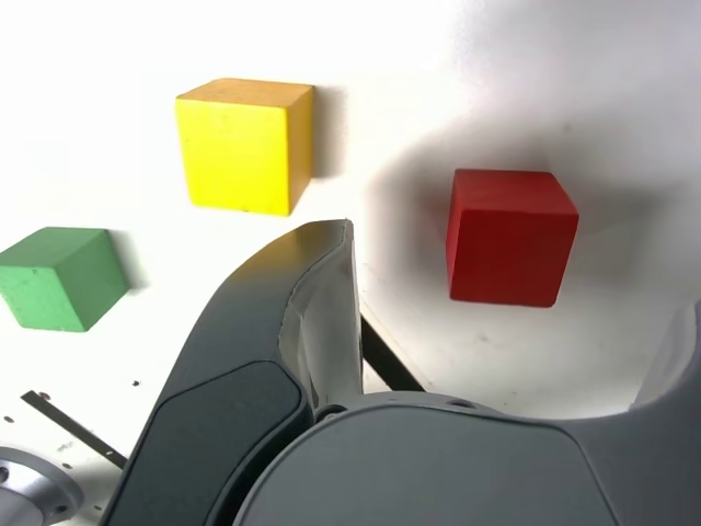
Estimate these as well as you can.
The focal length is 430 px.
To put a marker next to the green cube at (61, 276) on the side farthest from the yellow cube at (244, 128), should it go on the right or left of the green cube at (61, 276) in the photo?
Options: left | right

left

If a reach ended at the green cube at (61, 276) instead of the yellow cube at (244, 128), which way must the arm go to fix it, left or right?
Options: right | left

right

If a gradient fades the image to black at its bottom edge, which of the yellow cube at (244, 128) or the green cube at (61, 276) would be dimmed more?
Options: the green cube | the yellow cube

the green cube

